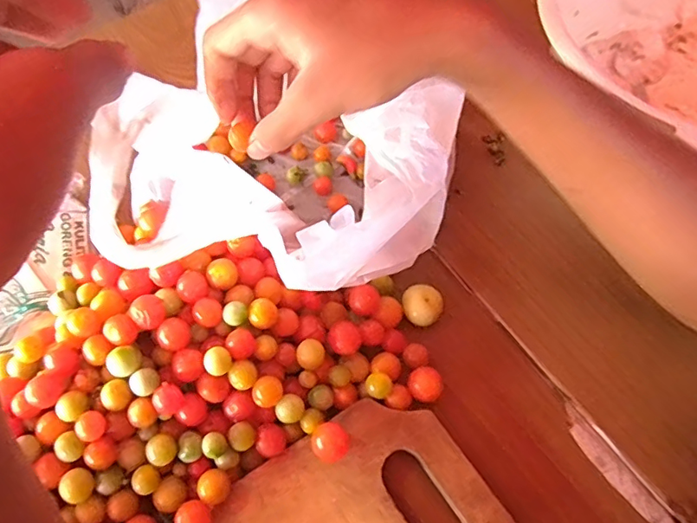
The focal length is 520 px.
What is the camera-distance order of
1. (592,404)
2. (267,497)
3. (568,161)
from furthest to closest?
(592,404) → (267,497) → (568,161)

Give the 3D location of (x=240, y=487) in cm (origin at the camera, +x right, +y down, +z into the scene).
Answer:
(-6.4, 13.2, 29.6)

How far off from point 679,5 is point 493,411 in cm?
38.5

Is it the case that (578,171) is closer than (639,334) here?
Yes

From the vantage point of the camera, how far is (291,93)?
25.3cm

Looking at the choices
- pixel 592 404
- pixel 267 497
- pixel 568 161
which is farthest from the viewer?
pixel 592 404

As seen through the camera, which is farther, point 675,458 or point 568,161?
point 675,458

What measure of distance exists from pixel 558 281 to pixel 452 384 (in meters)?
0.106

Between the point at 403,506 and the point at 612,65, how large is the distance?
0.397m

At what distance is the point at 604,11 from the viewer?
0.461 meters

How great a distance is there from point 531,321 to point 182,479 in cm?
24.4

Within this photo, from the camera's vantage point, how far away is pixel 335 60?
0.238 meters

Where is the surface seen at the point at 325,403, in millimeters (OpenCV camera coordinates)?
(-15, 86, 315)

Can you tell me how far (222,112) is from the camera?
28.8 centimetres

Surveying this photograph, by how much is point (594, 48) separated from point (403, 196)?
27.1 centimetres

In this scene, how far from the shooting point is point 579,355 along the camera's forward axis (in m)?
0.349

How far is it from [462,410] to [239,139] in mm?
215

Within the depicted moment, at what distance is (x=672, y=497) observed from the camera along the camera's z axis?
1.031 feet

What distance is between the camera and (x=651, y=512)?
1.021 feet

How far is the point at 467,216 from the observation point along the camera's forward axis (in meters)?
0.397

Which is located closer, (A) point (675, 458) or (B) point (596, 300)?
(A) point (675, 458)

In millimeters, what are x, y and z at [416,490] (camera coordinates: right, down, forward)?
(39, 136, 311)

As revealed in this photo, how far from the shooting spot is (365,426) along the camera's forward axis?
314 millimetres
